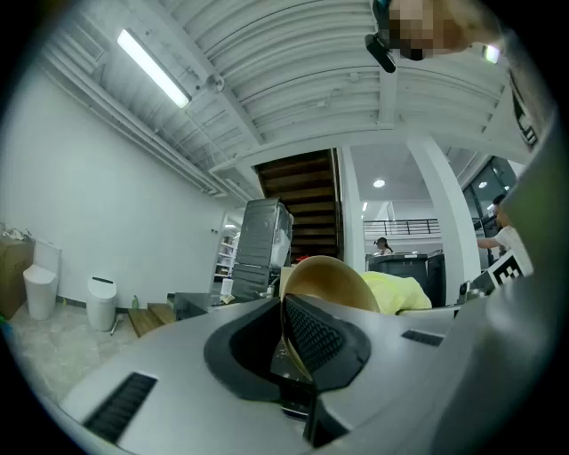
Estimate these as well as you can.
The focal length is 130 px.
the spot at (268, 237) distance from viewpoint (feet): 4.8
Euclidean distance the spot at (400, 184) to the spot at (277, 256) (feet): 10.3
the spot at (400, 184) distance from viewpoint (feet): 7.9
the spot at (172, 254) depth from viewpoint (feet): 6.3
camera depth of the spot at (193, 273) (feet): 7.6
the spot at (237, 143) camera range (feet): 6.0
